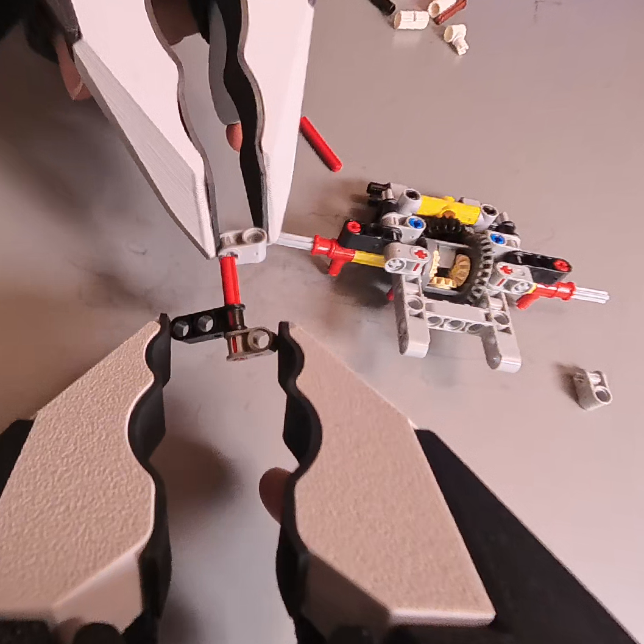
What's the distance to the spot at column 588, row 88 from the camera position?
=> It's roughly 315 millimetres from the lens.
What's the distance to the spot at column 50, row 441 from the camera position?
=> It's roughly 79 millimetres from the lens.
What's the distance to the spot at column 30, row 432 from the camera position?
=> It's roughly 80 millimetres from the lens.
What's the distance to the spot at column 105, row 537 from the camera position?
=> It's roughly 64 millimetres from the lens.
What's the distance to the spot at column 8, row 470 from the camera position?
=> It's roughly 72 millimetres from the lens.
What's the distance to the spot at column 312, row 616 from the camera position?
=> It's roughly 72 millimetres from the lens.
